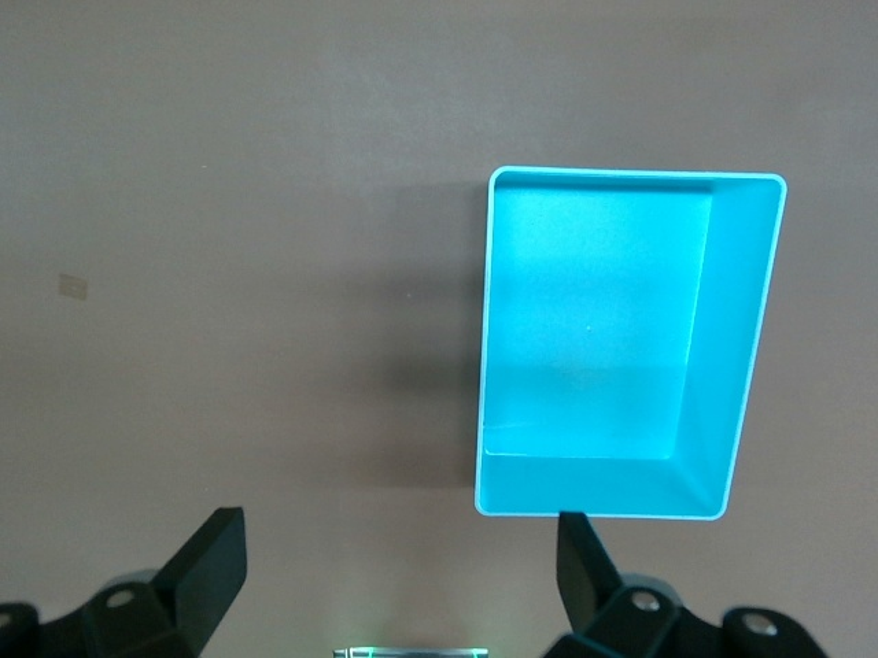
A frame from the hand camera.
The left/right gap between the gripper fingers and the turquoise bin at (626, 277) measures 20 centimetres right.
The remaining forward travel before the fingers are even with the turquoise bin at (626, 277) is 39 centimetres.
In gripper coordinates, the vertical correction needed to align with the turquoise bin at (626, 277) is 7 centimetres up.
